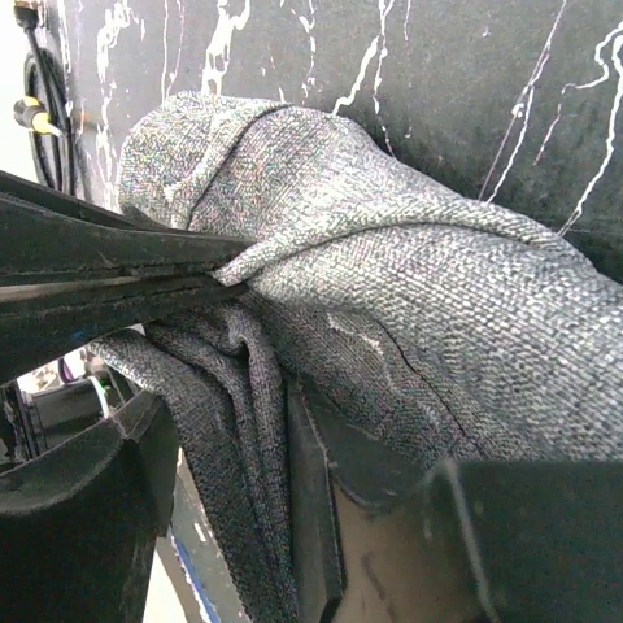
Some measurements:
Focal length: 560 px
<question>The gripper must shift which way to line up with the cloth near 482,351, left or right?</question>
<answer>Right.</answer>
